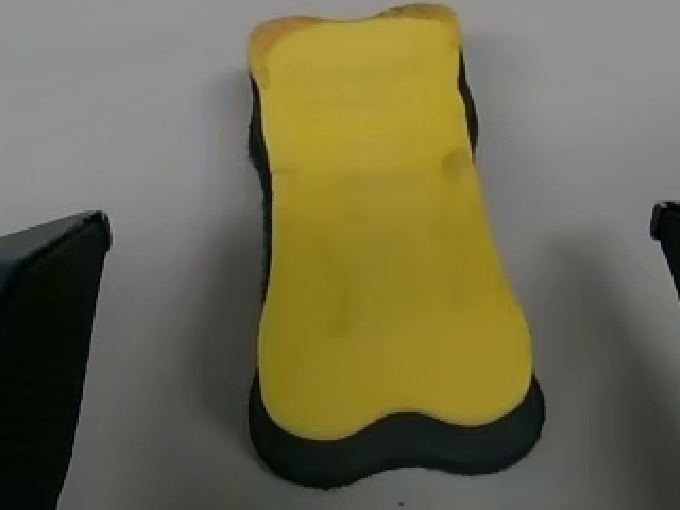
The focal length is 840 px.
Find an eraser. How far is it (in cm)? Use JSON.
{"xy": [387, 245], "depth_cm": 10.6}
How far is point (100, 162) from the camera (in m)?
0.138
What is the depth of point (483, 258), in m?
0.105
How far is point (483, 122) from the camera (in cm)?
13.8
